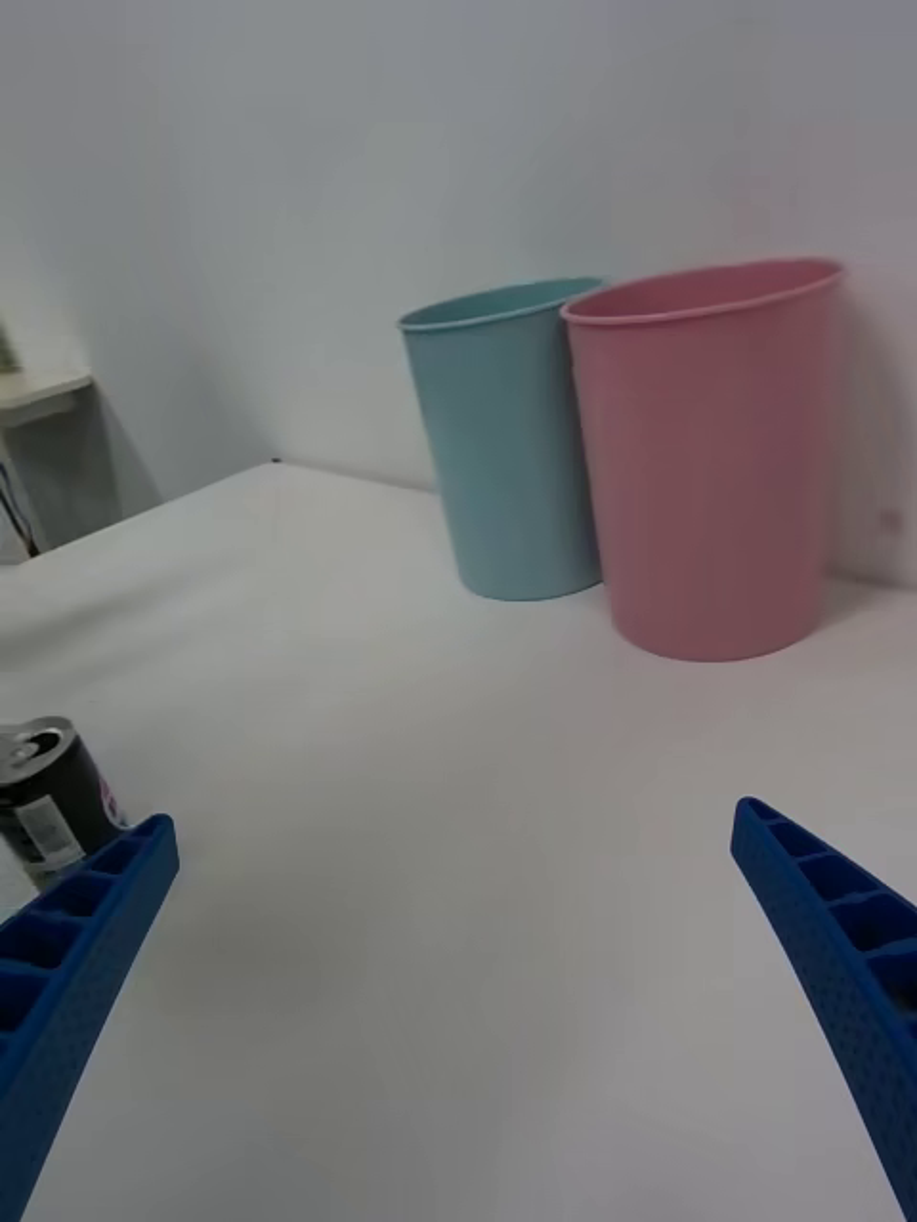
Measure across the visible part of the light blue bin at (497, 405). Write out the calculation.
Physical size: about 26.4 cm
Edge pixels: (500, 289), (500, 598)
Size in pixels = 598 - 289 = 309 px
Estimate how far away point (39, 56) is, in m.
1.145
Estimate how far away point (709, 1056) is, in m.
0.277
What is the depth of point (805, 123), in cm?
44.1
